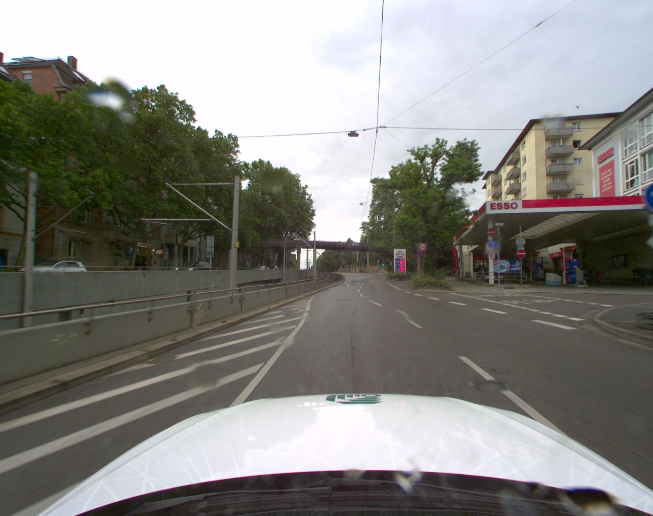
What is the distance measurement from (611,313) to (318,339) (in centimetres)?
829

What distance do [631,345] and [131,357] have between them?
880 centimetres

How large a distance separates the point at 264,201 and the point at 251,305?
58.8 meters

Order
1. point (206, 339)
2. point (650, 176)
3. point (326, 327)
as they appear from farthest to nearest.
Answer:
point (650, 176), point (326, 327), point (206, 339)

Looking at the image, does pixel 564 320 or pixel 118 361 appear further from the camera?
pixel 564 320

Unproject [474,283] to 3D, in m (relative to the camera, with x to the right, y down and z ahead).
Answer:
(13.31, 2.22, 28.94)

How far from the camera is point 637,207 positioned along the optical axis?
21868mm

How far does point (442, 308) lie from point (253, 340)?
7.54 m

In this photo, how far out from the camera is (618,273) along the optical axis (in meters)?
31.8

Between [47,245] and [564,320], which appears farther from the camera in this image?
[47,245]

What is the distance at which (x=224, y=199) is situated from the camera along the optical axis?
46.2 metres

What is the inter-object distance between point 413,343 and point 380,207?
198 feet

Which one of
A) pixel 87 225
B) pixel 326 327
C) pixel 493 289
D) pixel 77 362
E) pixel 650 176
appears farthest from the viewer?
pixel 87 225

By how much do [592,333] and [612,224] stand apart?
30.2 m

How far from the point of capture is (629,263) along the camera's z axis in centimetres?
3015

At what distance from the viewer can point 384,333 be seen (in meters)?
7.81

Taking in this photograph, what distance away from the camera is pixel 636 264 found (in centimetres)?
2908

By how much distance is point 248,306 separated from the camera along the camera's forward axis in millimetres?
13090

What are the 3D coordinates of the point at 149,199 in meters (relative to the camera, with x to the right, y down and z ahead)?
(-16.96, -5.58, 33.84)

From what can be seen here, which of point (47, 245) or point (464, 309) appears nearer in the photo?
point (464, 309)

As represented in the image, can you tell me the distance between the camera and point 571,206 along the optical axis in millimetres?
22950

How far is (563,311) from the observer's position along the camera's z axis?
9887 millimetres

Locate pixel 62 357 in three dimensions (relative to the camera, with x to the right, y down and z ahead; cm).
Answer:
(-395, 149, 529)
